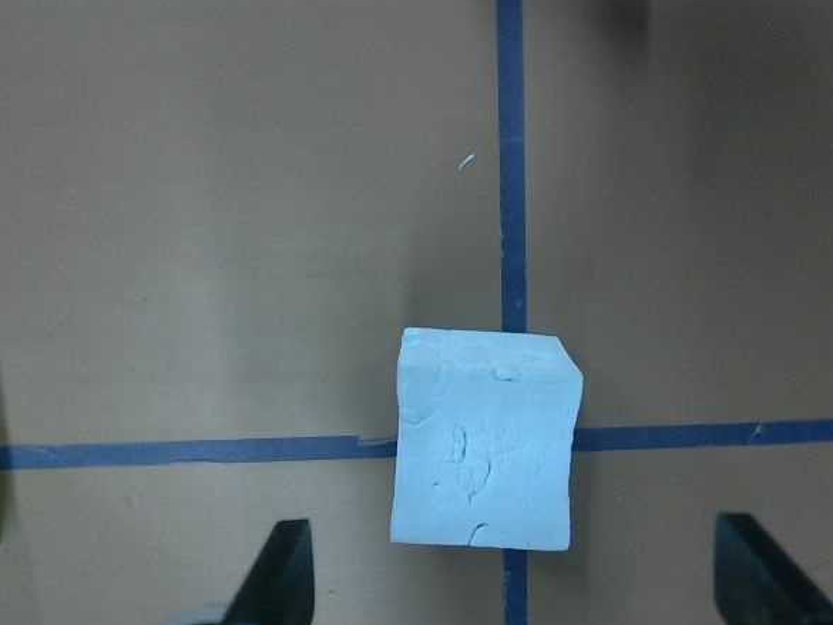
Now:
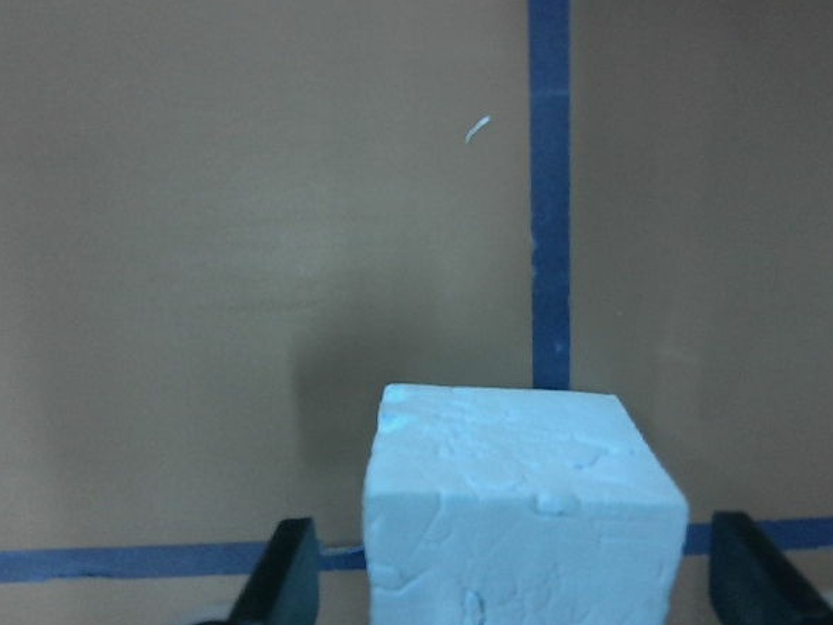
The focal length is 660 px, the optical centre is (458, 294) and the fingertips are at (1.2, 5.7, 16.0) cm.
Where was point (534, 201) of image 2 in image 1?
[502, 208]
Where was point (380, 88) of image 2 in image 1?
[405, 136]
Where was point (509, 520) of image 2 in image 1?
[480, 383]
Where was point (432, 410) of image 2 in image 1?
[436, 339]
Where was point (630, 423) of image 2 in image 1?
[561, 348]
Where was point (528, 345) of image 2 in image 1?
[499, 303]
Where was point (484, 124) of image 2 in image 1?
[471, 158]
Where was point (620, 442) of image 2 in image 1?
[552, 354]
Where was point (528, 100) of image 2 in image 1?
[499, 144]
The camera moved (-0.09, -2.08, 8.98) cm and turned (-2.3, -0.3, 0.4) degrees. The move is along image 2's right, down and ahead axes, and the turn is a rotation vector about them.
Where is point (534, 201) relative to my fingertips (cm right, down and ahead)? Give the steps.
Same point in image 1: (502, 208)
Lens distortion: small
With the camera's turn undone = (502, 208) rotated by (2.3, 0.3, -0.4) degrees = (505, 181)
Parallax in x = 505 - 534 = -29 px
Pixels from centre = 505 - 458 = 47 px
Depth = (focal length × move right - pixels from centre × move ahead) / parallax = (660 × (-0.09) - 47 × 8.98) / (-29) = (-59.4 - 422.06) / (-29) = -481.46 / (-29) = 16.6 cm
Right of the camera = (x - centre x) × depth / focal length = (534 - 458) × 16.6 / 660 = 1.9 cm
Down from the camera = (y - centre y) × depth / focal length = (201 - 294) × 16.6 / 660 = -2.3 cm
Offset = (right, down, depth) - fingertips = (1.9, -2.3, 16.6) - (1.2, 5.7, 16.0) = (0.7, -8.0, 0.6) cm
Would the fingertips close on that exact spot? no
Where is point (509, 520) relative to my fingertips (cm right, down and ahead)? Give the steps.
Same point in image 1: (480, 383)
Lens distortion: small
With the camera's turn undone = (480, 383) rotated by (2.3, 0.3, -0.4) degrees = (484, 356)
Parallax in y = 356 - 520 = -164 px
Pixels from centre = 356 - 294 = 62 px
Depth = (focal length × move down - pixels from centre × move ahead) / parallax = (660 × (-2.08) - 62 × 8.98) / (-164) = (-1372.8 - 556.76) / (-164) = -1929.56 / (-164) = 11.8 cm
Right of the camera = (x - centre x) × depth / focal length = (509 - 458) × 11.8 / 660 = 0.9 cm
Down from the camera = (y - centre y) × depth / focal length = (520 - 294) × 11.8 / 660 = 4.0 cm
Offset = (right, down, depth) - fingertips = (0.9, 4.0, 11.8) - (1.2, 5.7, 16.0) = (-0.3, -1.7, -4.2) cm
Would the fingertips close on that exact spot? no
